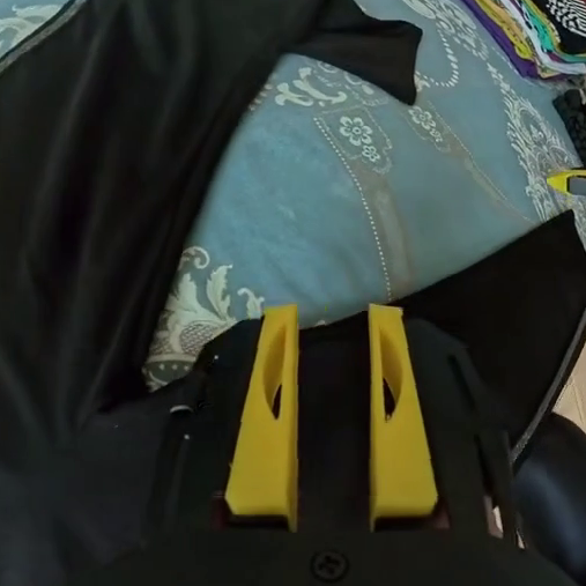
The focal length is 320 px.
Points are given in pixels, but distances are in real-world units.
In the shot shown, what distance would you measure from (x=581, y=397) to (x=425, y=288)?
193.2 centimetres

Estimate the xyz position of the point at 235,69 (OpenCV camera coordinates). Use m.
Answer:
(-0.057, -0.205, 0.260)

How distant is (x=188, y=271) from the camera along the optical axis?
226 mm

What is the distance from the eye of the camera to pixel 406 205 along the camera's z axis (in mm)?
310

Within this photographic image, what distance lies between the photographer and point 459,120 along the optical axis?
15.26 inches

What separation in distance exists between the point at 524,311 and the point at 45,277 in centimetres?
47.2

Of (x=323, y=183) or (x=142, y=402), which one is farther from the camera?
(x=323, y=183)

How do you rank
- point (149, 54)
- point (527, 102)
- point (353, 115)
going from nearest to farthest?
point (149, 54), point (353, 115), point (527, 102)

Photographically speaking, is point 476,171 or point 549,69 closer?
point 476,171

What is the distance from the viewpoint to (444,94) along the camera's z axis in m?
0.39

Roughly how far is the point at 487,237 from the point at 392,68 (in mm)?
246

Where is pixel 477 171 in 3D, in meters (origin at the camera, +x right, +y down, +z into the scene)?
(0.242, -0.169, 0.374)

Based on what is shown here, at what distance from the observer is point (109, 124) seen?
21.0 cm

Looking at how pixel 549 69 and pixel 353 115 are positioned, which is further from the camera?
pixel 549 69

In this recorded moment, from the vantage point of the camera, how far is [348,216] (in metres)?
0.28

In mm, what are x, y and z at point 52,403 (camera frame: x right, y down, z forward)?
(-146, 62, 158)

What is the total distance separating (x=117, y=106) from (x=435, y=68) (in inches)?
17.56

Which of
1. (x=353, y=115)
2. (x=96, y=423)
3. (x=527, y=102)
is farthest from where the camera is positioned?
(x=527, y=102)

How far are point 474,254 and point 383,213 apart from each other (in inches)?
5.13

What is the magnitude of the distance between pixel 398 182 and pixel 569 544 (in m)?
0.52

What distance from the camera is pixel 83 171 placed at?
0.20 meters

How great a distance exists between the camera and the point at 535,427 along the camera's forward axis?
302mm

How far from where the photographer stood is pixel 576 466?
0.28 meters
